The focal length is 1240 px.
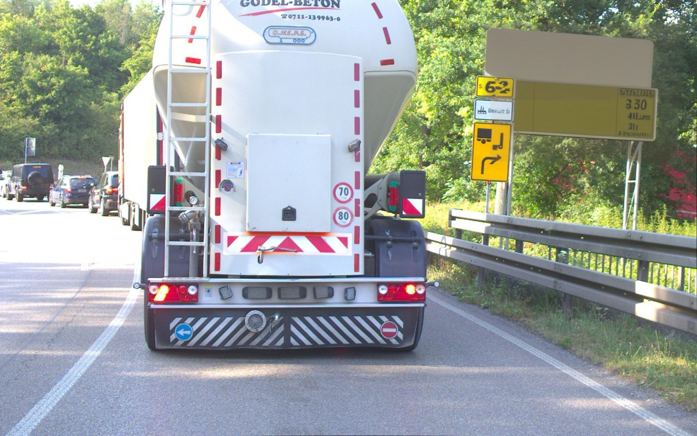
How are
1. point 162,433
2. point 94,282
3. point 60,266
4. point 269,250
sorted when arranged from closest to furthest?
1. point 162,433
2. point 269,250
3. point 94,282
4. point 60,266

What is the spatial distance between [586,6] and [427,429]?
67.9 ft

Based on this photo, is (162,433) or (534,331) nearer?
(162,433)

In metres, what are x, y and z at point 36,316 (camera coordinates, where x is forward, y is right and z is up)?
(13.90, -3.47, -1.14)

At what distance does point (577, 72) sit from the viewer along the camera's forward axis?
70.3ft

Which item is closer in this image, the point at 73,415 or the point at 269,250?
the point at 73,415

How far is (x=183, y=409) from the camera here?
8.52 m

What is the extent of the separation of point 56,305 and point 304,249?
5.59 metres

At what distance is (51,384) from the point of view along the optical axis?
920 centimetres

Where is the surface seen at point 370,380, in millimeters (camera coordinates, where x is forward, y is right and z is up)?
(10162, 199, -1351)

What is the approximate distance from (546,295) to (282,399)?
22.1ft

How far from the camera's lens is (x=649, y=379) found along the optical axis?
980 cm

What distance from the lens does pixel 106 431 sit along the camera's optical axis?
759 cm

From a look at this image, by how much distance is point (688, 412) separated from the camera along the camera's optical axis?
28.3 ft

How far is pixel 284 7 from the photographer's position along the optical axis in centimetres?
1099

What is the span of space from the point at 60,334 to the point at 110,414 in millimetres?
4258

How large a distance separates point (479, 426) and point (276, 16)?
176 inches

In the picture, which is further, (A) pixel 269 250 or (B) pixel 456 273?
(B) pixel 456 273

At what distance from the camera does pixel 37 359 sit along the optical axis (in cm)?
1059

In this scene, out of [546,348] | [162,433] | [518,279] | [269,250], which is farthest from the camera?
[518,279]

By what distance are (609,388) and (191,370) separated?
11.3 ft

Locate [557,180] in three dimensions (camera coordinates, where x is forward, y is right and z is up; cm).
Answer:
(3552, 602, 95)

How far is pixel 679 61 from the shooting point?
26765 mm
